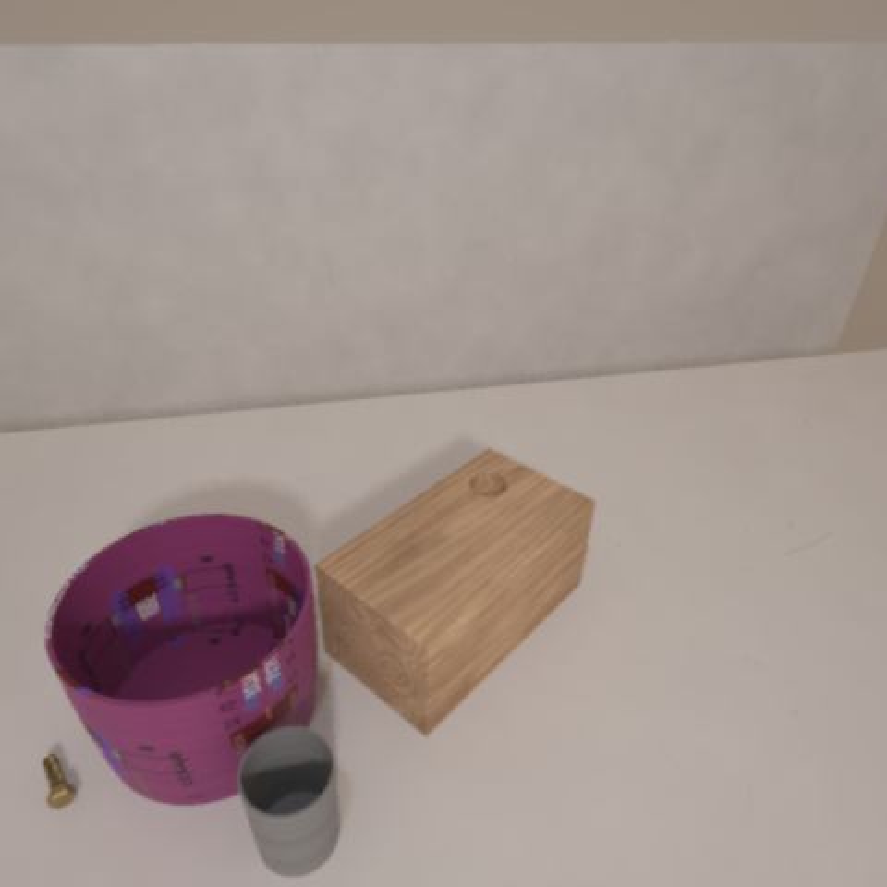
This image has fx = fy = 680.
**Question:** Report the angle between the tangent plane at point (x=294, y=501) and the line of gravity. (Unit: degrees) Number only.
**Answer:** 90

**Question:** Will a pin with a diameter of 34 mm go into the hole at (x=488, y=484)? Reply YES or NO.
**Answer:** NO

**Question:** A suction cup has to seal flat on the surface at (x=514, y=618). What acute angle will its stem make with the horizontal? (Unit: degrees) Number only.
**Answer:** 0

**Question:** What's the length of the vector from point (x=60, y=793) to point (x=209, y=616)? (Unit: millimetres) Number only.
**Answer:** 100

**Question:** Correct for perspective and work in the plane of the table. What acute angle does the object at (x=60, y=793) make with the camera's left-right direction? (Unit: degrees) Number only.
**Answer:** 51

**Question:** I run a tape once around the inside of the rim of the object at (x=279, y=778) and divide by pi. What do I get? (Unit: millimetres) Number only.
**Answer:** 33

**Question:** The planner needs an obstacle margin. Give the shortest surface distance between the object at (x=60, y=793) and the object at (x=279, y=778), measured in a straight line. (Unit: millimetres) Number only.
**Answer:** 79

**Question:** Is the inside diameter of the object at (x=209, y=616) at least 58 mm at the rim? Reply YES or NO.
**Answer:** YES

